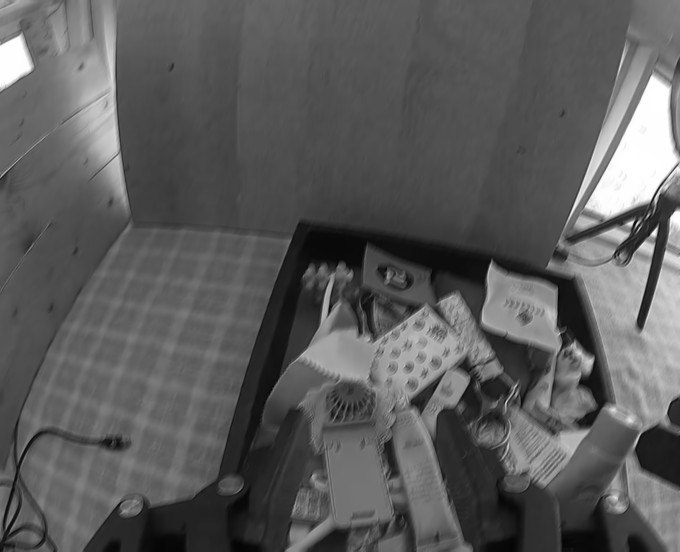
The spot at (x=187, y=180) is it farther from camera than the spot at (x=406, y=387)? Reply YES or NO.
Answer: YES
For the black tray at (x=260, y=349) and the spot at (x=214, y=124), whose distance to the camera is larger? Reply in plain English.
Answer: That would be the spot at (x=214, y=124).
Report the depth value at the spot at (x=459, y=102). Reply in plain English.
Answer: The camera is 0.294 m from the spot at (x=459, y=102).
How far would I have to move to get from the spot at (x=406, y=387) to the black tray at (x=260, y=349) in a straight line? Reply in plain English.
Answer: My estimate is 0.112 m.
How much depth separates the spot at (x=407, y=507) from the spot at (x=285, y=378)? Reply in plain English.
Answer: 0.048 m.
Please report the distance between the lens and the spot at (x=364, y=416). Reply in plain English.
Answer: 0.211 m or so.
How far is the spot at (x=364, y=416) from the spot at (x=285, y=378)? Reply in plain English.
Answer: Roughly 0.058 m in a straight line.
